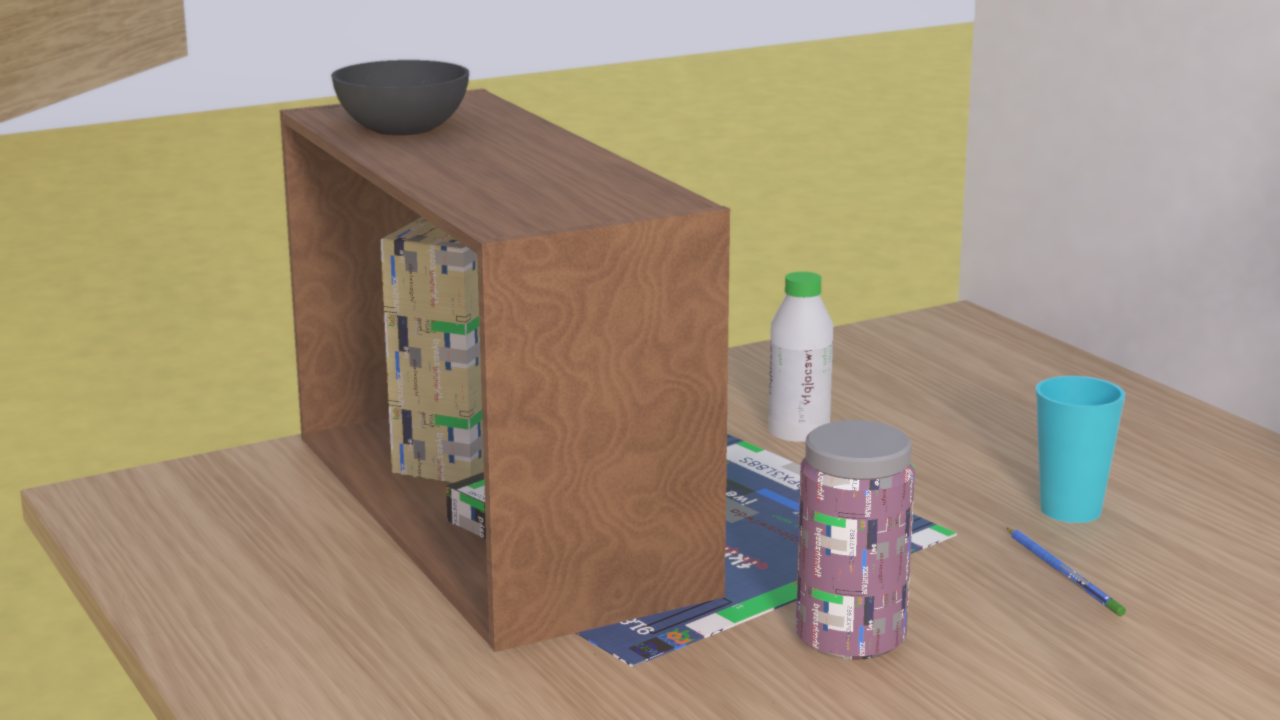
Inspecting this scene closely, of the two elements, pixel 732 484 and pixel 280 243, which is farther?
pixel 280 243

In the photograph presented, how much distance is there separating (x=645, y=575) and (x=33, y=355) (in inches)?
108.05

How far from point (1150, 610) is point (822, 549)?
9.99 inches

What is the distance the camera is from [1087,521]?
1.47 meters

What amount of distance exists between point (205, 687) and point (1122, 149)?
0.95 meters

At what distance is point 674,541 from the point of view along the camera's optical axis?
131.7 centimetres

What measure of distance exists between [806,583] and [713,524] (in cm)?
9.0

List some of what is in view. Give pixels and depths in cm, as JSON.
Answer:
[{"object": "pen", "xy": [1068, 572], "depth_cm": 137.6}, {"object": "jar", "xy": [854, 539], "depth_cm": 123.5}]

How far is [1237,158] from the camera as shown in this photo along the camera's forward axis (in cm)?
162.2

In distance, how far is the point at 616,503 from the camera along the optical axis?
50.62 inches

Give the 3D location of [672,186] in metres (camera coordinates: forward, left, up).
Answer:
(1.310, -0.022, 0.116)

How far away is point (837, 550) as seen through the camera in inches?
48.85

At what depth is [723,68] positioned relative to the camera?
635.1 centimetres

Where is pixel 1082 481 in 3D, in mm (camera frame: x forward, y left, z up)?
(1454, -329, -90)

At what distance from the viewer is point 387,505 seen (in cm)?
147.6

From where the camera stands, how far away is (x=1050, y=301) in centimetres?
185.8

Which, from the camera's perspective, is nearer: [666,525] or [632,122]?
[666,525]

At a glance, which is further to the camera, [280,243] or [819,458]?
[280,243]
